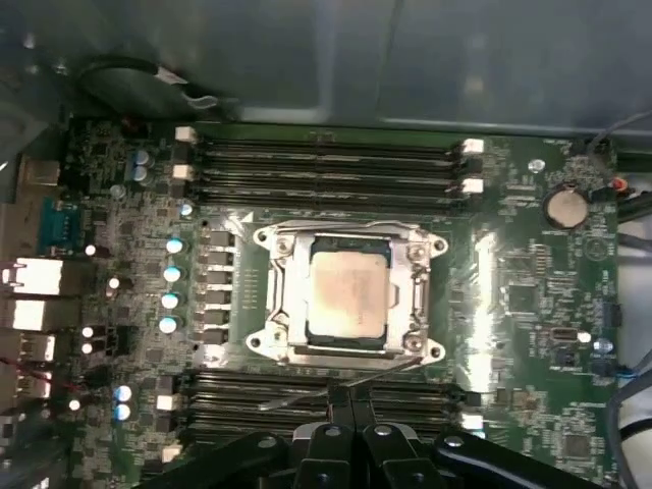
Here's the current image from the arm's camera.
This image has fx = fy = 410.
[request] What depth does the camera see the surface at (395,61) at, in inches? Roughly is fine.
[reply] About 6 inches from the camera.
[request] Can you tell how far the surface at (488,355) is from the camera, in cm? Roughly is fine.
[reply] 21 centimetres.
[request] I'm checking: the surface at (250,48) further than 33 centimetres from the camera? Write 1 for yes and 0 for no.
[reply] 0
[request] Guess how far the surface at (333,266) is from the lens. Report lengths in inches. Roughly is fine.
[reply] 8 inches.
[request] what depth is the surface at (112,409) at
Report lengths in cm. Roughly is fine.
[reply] Roughly 21 centimetres.
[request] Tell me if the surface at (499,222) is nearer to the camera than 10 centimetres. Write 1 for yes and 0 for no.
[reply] 0
